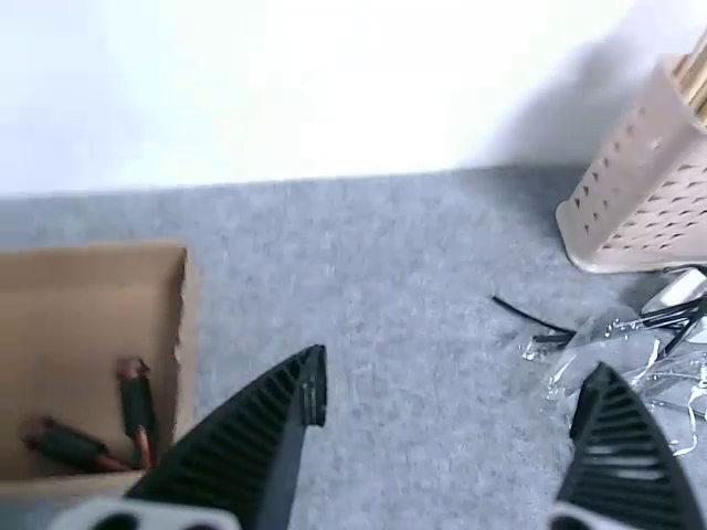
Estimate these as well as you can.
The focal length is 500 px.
[INFO] point (287,40) distance from lens (millimetres): 321
[INFO] d(point (92,195), point (287,40)) (millimetres): 215
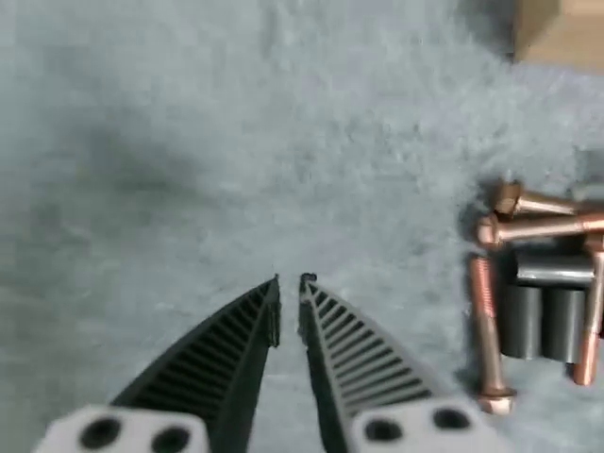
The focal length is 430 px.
[INFO] point (600,95) distance from lens (millimetres): 216
[INFO] d(point (478,351), point (39,297)) (millimetres): 239
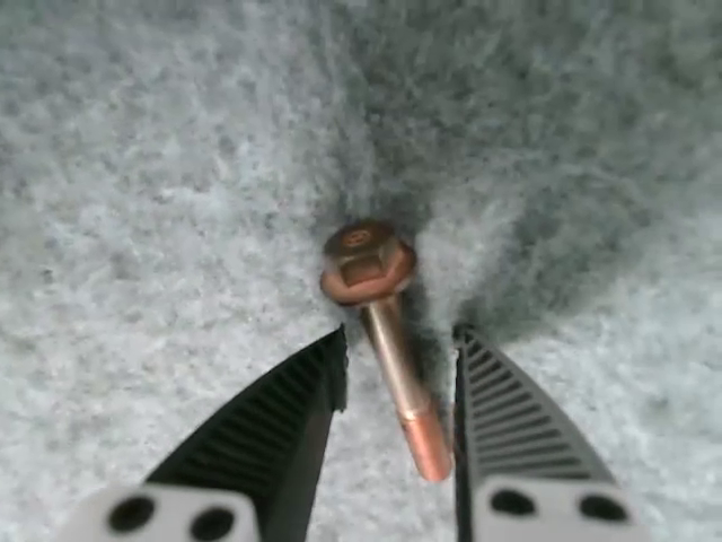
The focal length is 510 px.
[INFO] point (606,282) distance from lens (millimetres): 136
[INFO] d(point (264,402), point (340,57)) (millimetres): 79
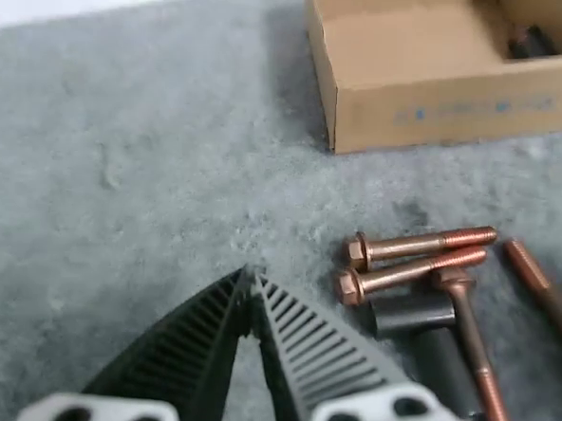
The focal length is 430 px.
[INFO] point (118,82) distance from lens (millimetres): 319
[INFO] d(point (190,251), point (530,173)) (millimetres): 187
